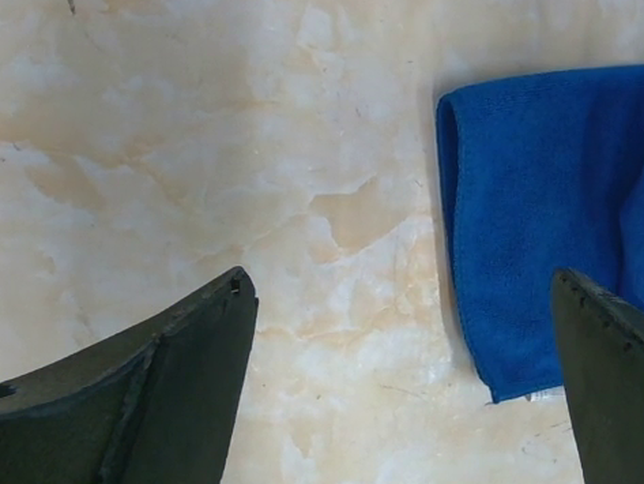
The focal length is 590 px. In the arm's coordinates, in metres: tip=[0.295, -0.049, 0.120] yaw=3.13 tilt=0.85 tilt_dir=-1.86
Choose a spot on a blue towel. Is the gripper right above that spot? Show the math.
Blue towel: pixel (606, 161)
Where the gripper would land: (329, 238)
Error right in the image ≈ 0.123 m
Error up in the image ≈ 0.033 m
Image right, in the arm's axes = (cos(yaw), sin(yaw)) = (cos(3.13), sin(3.13)) = (-1.000, 0.012)
Image up, in the arm's axes = (-sin(yaw), cos(yaw)) = (-0.012, -1.000)
Move = error right × image right + error up × image up = 0.123 × (-1.000, 0.012) + 0.033 × (-0.012, -1.000) = (-0.123, -0.032) m
Target = tip + move = (0.295, -0.049) + (-0.123, -0.032) = (0.172, -0.081) m
Distance to move = √((-0.123)² + (-0.032)²) = 0.127 m
Lined up (within 0.02 m)? 0.127 ≥ 0.02, so no
